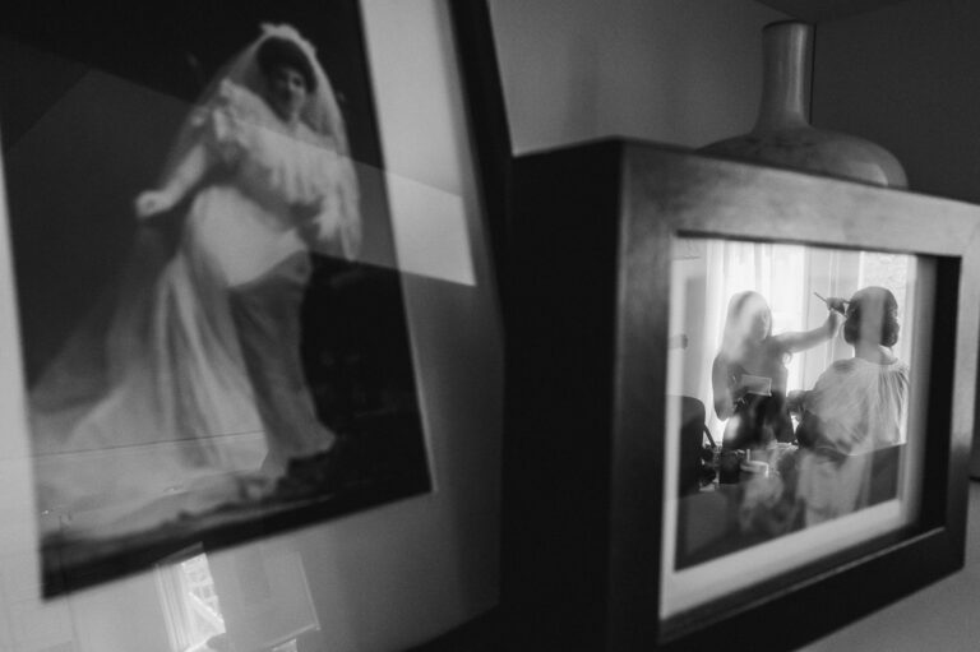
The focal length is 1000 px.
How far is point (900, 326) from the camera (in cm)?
70.9
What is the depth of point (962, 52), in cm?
88.1
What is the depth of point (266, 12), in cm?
54.9
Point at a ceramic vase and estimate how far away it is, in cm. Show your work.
Location: (794, 123)
Edge pixels: (763, 28), (891, 186)
Size in the image = sqrt((891 - 763)^2 + (186 - 28)^2) = 203 px
True size: about 15.0 cm
Distance from the camera = focal length * true size / size in the image = 1000 * 15.0 / 203 = 73.9 cm
